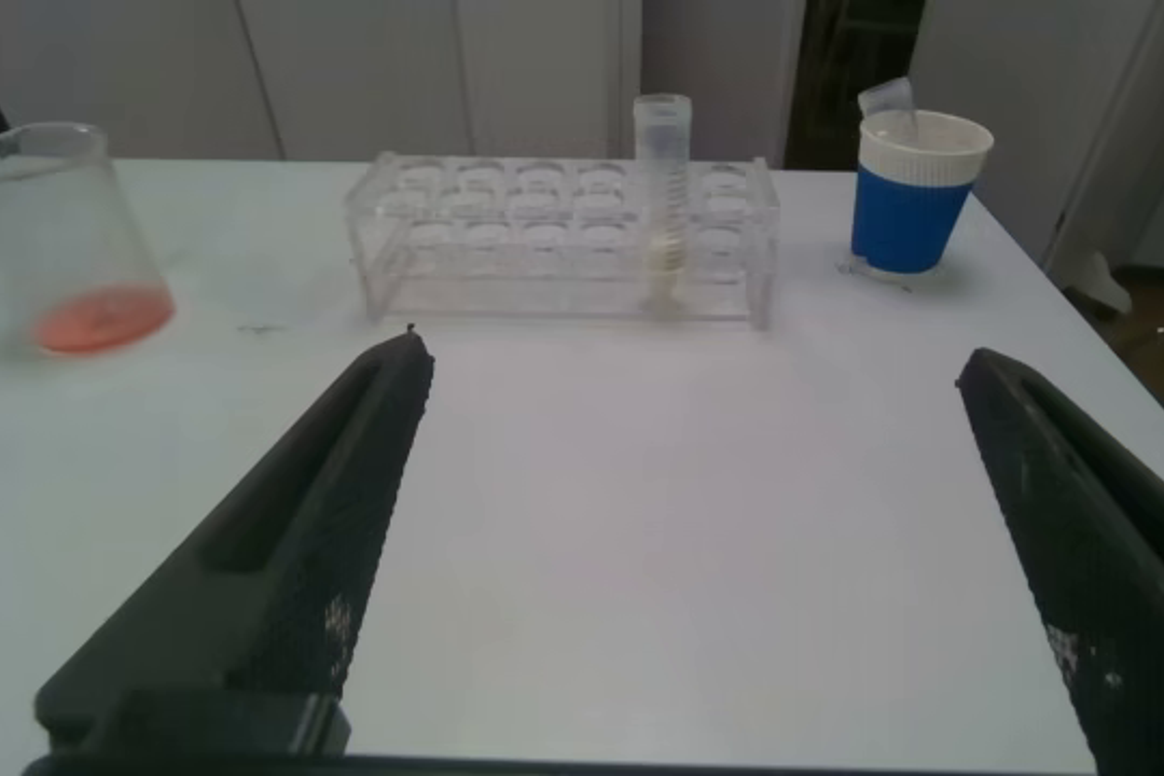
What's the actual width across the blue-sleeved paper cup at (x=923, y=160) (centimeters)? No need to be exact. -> Approximately 6 cm.
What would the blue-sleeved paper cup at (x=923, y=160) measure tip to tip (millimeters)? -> Best guess, 99 mm.
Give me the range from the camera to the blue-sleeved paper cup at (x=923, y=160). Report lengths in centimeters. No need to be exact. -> 40 cm, roughly.
